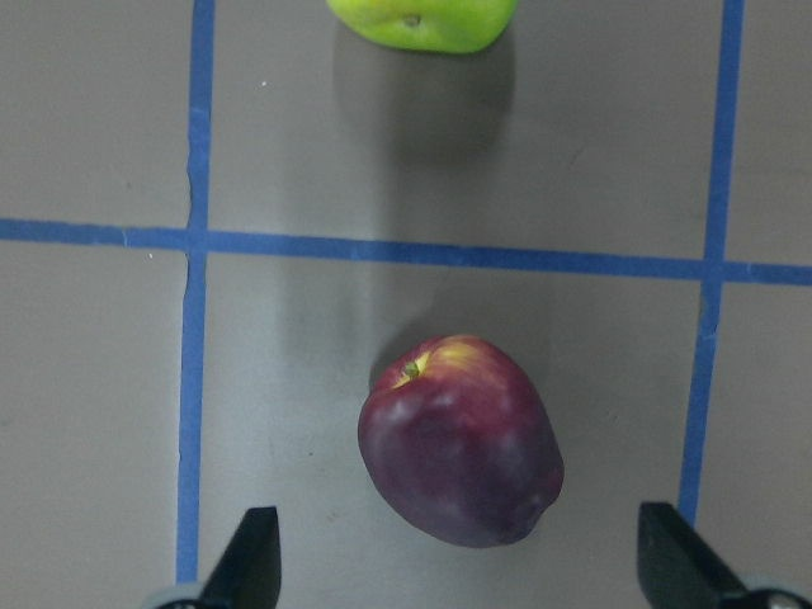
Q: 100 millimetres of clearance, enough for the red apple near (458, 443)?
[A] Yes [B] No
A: A
